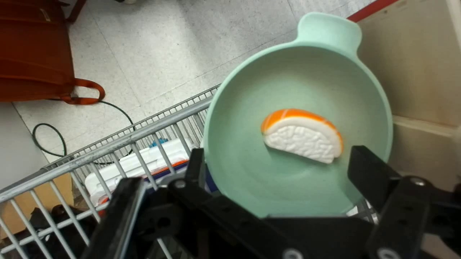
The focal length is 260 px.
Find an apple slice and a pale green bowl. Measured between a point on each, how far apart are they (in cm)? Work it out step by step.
Apple slice: at (302, 138), depth: about 18.8 cm
Pale green bowl: at (248, 72), depth: about 16.9 cm
Difference in the image plane: about 5.9 cm
Depth difference = 18.8 - 16.9 = 1.9 cm
Distance = sqrt(difference in the image plane^2 + depth difference^2) = sqrt(5.9^2 + 1.9^2) = 6.2 cm
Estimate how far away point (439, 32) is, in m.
0.117
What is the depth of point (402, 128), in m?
0.152
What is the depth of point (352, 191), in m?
0.179
